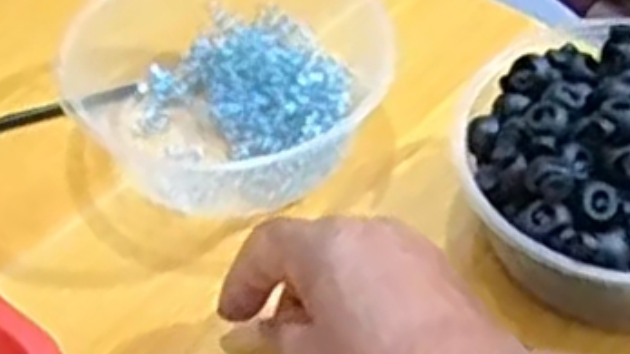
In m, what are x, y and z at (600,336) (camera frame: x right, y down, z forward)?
(0.111, 0.062, 0.494)

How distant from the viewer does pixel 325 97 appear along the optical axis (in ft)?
1.882

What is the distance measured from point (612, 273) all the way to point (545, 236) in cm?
2.8

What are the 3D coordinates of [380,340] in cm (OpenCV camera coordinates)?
(2.1, 5.2, 40.0)

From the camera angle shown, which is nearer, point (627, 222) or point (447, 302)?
point (447, 302)

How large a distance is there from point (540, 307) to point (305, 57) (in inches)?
6.43

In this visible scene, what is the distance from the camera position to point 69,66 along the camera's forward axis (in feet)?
1.808

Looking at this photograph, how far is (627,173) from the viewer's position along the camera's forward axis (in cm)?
47.5

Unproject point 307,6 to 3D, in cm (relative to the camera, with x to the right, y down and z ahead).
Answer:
(-0.3, -8.0, 58.6)

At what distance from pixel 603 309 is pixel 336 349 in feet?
0.459

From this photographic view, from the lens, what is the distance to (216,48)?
0.595 m

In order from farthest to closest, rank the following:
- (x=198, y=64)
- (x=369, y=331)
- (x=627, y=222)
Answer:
1. (x=198, y=64)
2. (x=627, y=222)
3. (x=369, y=331)

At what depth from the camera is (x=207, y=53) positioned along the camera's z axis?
59.6 cm

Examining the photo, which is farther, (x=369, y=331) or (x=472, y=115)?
(x=472, y=115)

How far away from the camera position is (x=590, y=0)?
1203 millimetres

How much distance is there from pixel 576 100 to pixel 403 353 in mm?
158

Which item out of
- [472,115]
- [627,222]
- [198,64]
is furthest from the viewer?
[198,64]

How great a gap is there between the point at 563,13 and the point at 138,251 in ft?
1.694

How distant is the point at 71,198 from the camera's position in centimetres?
56.2

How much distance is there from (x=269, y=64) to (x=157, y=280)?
0.388 ft

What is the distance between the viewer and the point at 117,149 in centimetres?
53.3

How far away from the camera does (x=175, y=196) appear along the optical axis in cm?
54.6

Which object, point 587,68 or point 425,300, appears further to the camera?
point 587,68
